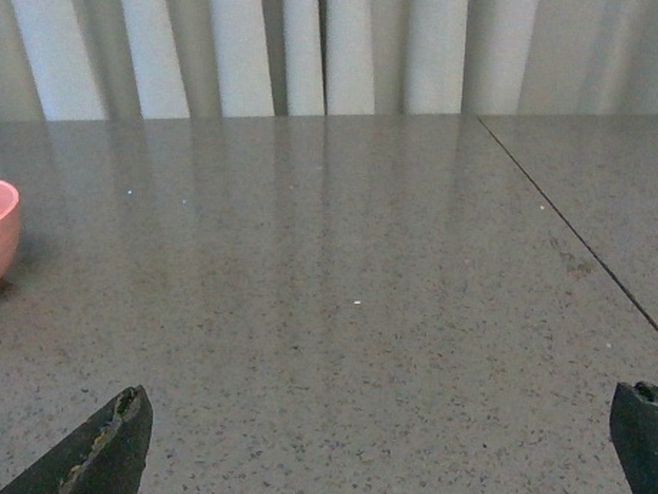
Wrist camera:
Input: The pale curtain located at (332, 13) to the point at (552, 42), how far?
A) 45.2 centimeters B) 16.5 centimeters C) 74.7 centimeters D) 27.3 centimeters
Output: D)
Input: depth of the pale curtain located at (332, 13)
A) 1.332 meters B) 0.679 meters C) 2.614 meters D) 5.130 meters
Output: B)
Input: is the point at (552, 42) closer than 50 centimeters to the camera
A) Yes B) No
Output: B)
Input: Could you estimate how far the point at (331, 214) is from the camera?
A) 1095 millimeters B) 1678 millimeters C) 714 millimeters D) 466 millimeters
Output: D)
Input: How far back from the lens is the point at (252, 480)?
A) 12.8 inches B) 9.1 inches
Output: B)
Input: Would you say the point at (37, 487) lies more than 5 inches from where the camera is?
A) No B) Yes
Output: A)
